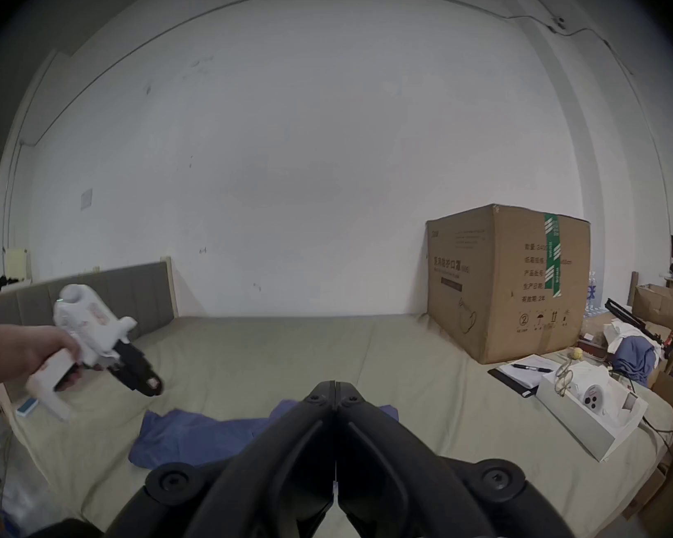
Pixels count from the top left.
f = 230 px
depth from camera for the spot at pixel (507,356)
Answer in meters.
0.601 meters.
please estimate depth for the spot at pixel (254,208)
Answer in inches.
47.1 inches.
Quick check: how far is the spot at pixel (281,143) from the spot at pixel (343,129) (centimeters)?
34.5 centimeters.
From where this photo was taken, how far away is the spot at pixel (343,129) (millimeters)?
1140 millimeters.
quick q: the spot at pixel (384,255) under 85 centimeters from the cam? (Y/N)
N.
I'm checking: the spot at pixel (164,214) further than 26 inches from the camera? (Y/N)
Y.
